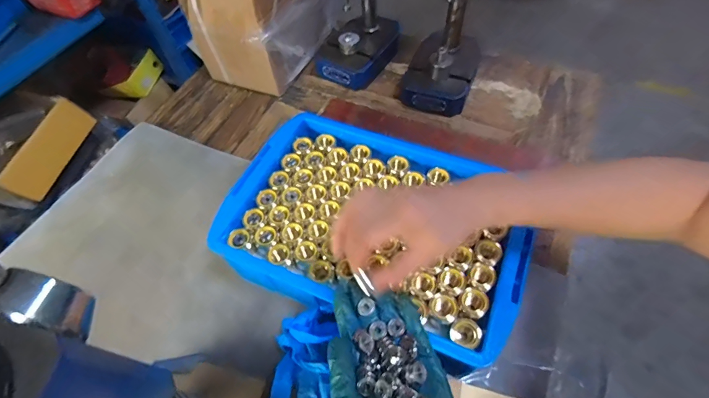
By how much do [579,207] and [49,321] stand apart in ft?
1.189

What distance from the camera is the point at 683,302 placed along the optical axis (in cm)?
96.9

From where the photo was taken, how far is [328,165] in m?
0.510

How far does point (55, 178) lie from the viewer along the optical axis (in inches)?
43.16

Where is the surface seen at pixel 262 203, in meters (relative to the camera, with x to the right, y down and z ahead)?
(-0.120, 0.005, 0.480)

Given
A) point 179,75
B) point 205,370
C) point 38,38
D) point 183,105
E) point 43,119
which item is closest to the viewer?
point 205,370

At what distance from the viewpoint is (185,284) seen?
527 mm

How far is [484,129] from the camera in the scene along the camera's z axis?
67.1 centimetres

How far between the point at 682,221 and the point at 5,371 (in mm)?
420

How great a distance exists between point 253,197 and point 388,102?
0.374 meters

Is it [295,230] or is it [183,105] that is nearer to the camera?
[295,230]

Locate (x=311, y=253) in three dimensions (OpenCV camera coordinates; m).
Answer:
(-0.052, 0.066, 0.449)

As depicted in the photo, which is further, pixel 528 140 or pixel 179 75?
pixel 179 75

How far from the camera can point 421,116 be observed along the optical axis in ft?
2.338

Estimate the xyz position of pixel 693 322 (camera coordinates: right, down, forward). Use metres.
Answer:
(0.879, 0.322, 0.957)

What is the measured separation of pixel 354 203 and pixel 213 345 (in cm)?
30.2

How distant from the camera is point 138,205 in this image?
59.0 centimetres

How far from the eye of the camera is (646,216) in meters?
0.313

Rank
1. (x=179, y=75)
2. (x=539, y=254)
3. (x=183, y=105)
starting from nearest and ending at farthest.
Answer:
(x=539, y=254) → (x=183, y=105) → (x=179, y=75)

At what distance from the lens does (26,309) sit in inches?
5.70

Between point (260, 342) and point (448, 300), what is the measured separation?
240 mm

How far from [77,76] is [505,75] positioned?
4.758ft

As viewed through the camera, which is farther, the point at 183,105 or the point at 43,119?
the point at 43,119
